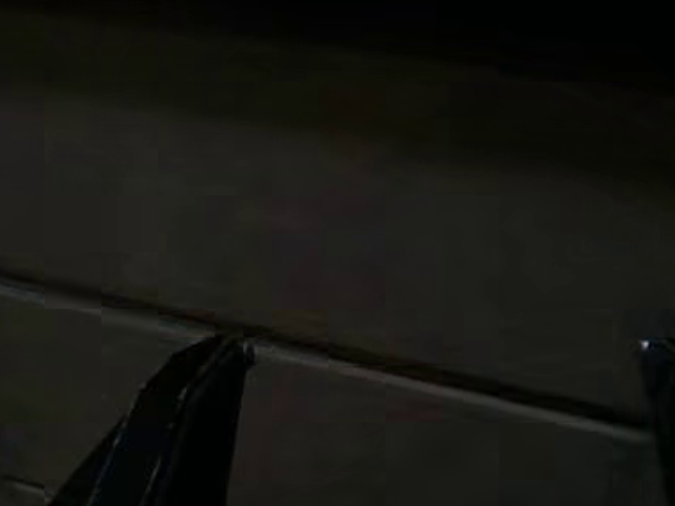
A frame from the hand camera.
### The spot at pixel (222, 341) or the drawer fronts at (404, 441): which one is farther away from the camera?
The drawer fronts at (404, 441)

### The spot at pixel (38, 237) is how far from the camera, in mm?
352 millimeters

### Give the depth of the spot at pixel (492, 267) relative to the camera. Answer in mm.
276 millimeters

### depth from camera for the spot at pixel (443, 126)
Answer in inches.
9.7 inches

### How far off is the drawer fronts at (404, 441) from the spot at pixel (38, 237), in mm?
201 millimeters

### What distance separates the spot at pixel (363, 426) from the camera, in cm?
36.0 centimeters

